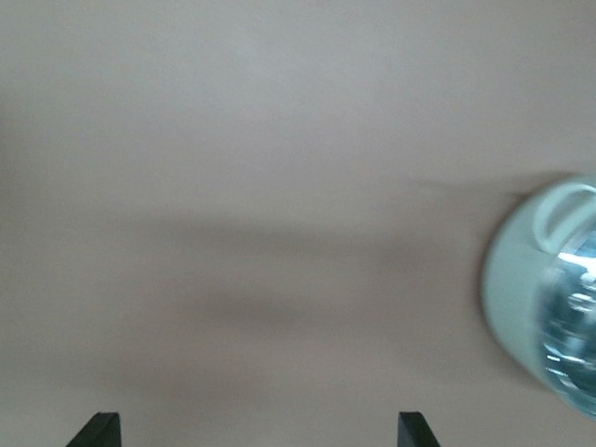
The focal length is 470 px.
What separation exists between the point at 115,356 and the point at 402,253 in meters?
0.377

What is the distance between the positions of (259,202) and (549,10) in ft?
1.222

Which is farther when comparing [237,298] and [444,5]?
[237,298]

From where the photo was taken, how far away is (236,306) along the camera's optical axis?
0.569 m

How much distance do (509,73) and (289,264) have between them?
0.323 metres

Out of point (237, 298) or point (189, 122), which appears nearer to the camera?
point (189, 122)

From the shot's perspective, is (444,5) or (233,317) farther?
(233,317)

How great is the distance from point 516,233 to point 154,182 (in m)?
0.403

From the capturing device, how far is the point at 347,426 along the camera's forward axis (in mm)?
607

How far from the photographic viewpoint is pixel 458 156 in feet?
1.768

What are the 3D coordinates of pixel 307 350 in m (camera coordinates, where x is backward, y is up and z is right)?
(-0.583, -0.159, 0.012)

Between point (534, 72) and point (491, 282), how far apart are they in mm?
236

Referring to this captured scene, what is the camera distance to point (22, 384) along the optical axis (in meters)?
0.583

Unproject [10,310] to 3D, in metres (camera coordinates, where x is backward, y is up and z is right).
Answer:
(-0.563, -0.106, -0.353)

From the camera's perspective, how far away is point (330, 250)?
0.558 metres

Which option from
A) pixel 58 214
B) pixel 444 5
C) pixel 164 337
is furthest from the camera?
pixel 164 337

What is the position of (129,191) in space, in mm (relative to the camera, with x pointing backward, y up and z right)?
(-537, 37, -193)

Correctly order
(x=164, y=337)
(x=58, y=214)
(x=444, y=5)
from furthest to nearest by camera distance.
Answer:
1. (x=164, y=337)
2. (x=58, y=214)
3. (x=444, y=5)

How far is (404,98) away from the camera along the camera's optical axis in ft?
1.720

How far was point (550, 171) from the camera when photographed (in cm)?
54.5

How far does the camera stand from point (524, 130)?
53.4cm

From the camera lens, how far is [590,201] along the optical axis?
443mm

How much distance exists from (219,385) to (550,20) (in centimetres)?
56.8
